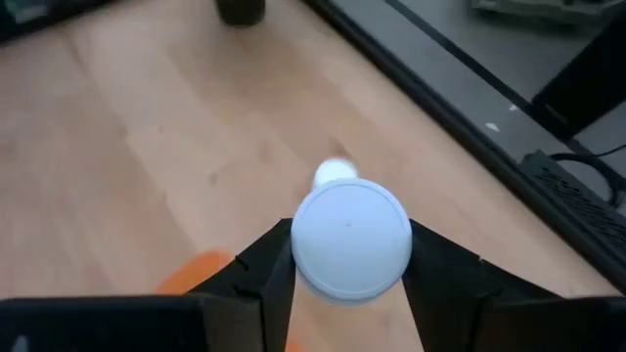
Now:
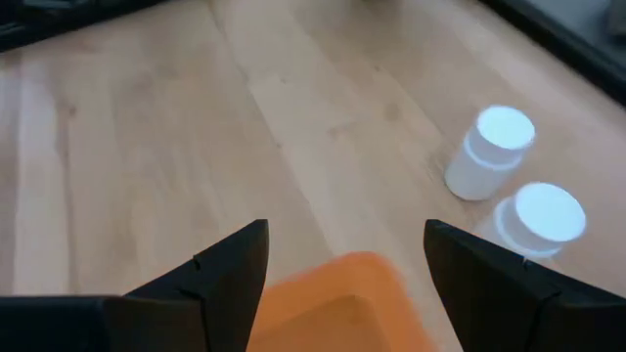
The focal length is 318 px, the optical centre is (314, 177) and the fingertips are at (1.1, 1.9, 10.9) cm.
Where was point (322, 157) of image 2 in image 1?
[205, 202]
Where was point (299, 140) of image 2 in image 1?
[182, 187]
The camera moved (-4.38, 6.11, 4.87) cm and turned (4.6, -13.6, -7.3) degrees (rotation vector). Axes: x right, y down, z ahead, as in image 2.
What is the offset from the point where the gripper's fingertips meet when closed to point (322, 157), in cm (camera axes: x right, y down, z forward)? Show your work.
In image 1: (205, 202)
Lens distortion: small
With the camera's turn undone = (205, 202) rotated by (-4.6, 13.6, 7.3) degrees = (280, 217)
Shift in y = 217 - 157 = 60 px
Pixels from centre = 217 - 177 = 40 px
Depth = (focal length · move down - pixels from centre · move ahead) / shift = (318 · 6.11 - 40 · 4.87) / 60 = (1942.98 - 194.8) / 60 = 1748.18 / 60 = 29.1 cm
Right of the camera = (x - centre x) · depth / focal length = (322 - 314) · 29.1 / 318 = 0.7 cm
Down from the camera = (y - centre y) · depth / focal length = (157 - 177) · 29.1 / 318 = -1.8 cm
Offset = (right, down, depth) - fingertips = (0.7, -1.8, 29.1) - (1.1, 1.9, 10.9) = (-0.4, -3.7, 18.2) cm
Between the fingers? no
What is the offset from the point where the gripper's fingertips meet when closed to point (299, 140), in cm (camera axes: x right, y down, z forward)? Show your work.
In image 1: (182, 187)
Lens distortion: small
With the camera's turn undone = (182, 187) rotated by (-4.6, 13.6, 7.3) degrees = (262, 200)
Shift in y = 200 - 140 = 60 px
Pixels from centre = 200 - 177 = 23 px
Depth = (focal length · move down - pixels from centre · move ahead) / shift = (318 · 6.11 - 23 · 4.87) / 60 = (1942.98 - 112.01) / 60 = 1830.97 / 60 = 30.5 cm
Right of the camera = (x - centre x) · depth / focal length = (299 - 314) · 30.5 / 318 = -1.4 cm
Down from the camera = (y - centre y) · depth / focal length = (140 - 177) · 30.5 / 318 = -3.5 cm
Offset = (right, down, depth) - fingertips = (-1.4, -3.5, 30.5) - (1.1, 1.9, 10.9) = (-2.5, -5.4, 19.6) cm
Between the fingers? no
